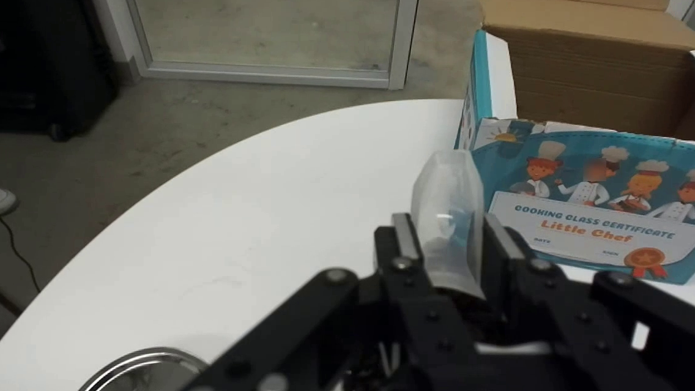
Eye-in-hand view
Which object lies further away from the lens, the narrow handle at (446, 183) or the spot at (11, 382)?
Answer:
The spot at (11, 382)
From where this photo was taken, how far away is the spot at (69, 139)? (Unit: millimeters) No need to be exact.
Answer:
1582 millimetres
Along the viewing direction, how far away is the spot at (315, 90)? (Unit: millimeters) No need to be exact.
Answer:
1833 millimetres
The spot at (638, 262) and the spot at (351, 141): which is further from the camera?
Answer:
The spot at (351, 141)
